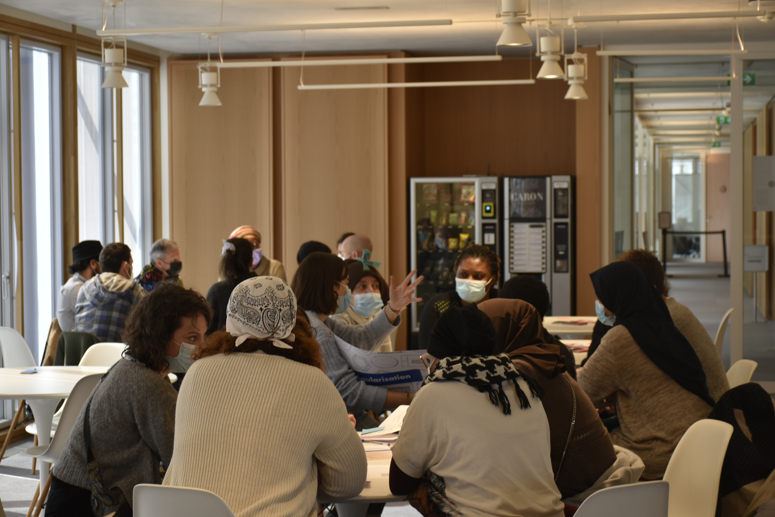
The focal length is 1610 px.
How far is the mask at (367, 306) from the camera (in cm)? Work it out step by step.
Endpoints: (351, 306), (383, 306)
Real size ≈ 13.1 cm
Size in pixels = 383 − 351 = 32 px
Distance from the camera = focal length × real size ÷ size in pixels = 1610 × 13.1 ÷ 32 = 659.1 cm
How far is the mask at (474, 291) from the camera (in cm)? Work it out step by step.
Endpoints: (455, 281), (489, 281)
Real size ≈ 14.1 cm
Size in pixels = 489 − 455 = 34 px
Distance from the camera = focal length × real size ÷ size in pixels = 1610 × 14.1 ÷ 34 = 667.7 cm
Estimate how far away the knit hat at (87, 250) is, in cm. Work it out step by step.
Endpoints: (72, 253), (102, 248)
Real size ≈ 18.8 cm
Size in pixels = √((102 − 72)² + (253 − 248)²) = 30 px
Distance from the camera = focal length × real size ÷ size in pixels = 1610 × 18.8 ÷ 30 = 1008.9 cm
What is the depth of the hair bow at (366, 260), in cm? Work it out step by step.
Endpoints: (363, 249), (379, 267)
Real size ≈ 9.4 cm
Size in pixels = √((379 − 363)² + (267 − 249)²) = 24 px
Distance from the camera = focal length × real size ÷ size in pixels = 1610 × 9.4 ÷ 24 = 630.6 cm
